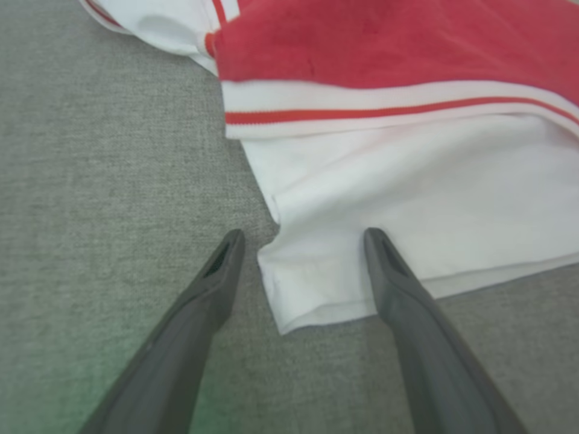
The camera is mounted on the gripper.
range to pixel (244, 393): 84 mm
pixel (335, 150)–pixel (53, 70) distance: 125 mm
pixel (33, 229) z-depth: 96 mm
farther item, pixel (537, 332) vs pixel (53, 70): pixel (53, 70)
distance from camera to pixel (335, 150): 111 mm
